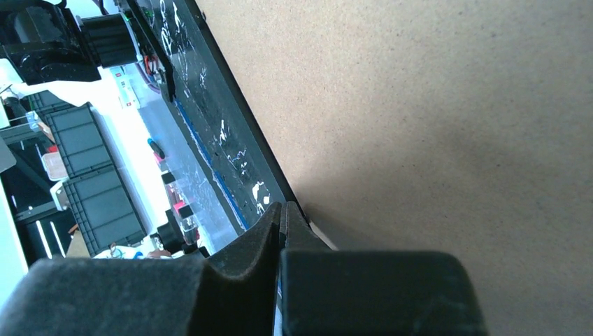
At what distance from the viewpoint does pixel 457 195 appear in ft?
0.25

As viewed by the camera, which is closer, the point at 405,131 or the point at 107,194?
the point at 405,131

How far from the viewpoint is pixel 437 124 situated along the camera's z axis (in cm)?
7.4

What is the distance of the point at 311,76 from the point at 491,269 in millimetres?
80

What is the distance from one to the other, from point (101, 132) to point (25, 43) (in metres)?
2.42

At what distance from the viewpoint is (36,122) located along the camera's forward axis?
2.41m

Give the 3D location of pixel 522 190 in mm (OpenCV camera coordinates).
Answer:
(48, 4, 63)

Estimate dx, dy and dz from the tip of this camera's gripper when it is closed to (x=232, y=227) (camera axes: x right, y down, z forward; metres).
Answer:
(-0.079, 0.058, 0.260)

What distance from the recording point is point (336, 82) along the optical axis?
98 mm

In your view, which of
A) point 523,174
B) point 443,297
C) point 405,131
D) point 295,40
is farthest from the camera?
point 295,40

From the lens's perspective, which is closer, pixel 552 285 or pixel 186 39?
pixel 552 285

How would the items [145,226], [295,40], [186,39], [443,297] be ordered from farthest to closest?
[145,226], [186,39], [295,40], [443,297]

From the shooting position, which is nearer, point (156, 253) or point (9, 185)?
point (156, 253)

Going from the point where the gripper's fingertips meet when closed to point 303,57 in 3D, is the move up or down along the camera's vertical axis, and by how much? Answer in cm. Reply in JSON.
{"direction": "up", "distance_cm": 5.8}

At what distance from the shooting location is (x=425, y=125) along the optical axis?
0.252 ft

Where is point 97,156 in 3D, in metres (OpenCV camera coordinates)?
(-1.518, -0.112, 2.286)

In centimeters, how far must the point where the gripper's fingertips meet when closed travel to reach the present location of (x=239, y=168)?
14.2

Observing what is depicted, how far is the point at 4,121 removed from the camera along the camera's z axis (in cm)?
241.4

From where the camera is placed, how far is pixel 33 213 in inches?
92.06

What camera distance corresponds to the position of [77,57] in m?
0.35

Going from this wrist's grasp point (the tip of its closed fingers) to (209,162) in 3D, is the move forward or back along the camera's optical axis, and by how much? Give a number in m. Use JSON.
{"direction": "forward", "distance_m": 0.224}

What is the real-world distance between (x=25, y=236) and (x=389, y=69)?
3.08 metres

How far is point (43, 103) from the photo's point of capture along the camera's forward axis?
238.6 centimetres

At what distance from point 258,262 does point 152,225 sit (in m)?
2.28

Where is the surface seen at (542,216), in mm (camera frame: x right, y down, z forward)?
(51, 9, 62)

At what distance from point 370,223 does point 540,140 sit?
64mm
